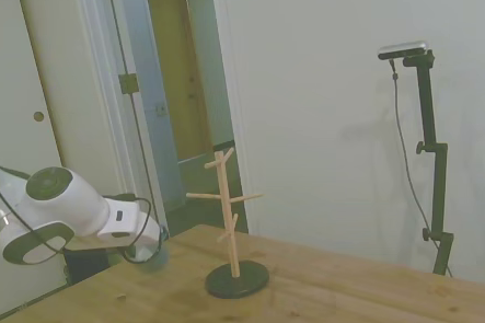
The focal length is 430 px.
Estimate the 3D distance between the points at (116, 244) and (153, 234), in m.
0.088
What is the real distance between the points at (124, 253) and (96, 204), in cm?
22.8
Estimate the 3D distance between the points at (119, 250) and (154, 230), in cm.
11.9
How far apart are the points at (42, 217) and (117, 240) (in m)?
0.195
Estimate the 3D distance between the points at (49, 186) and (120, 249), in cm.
27.7
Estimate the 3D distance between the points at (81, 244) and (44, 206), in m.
0.218
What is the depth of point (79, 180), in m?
0.719
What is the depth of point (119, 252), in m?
0.942
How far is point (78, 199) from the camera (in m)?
0.712
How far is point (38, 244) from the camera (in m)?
0.698
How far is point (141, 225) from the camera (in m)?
0.839
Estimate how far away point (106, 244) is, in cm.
88.5
